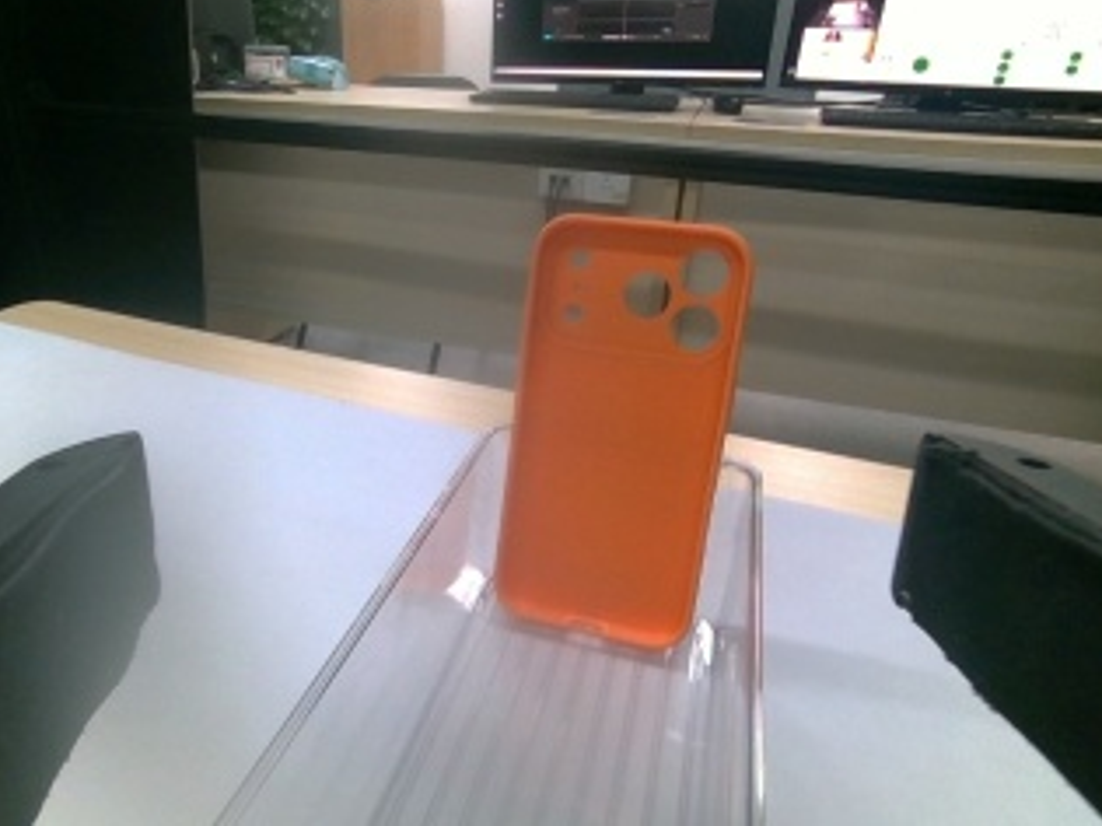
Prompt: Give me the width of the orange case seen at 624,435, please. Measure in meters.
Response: About 0.07 m across.

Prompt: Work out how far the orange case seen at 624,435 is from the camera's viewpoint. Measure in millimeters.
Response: The camera is 277 mm from the orange case seen at 624,435.

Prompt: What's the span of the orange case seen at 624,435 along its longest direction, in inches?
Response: About 6 in, I think.

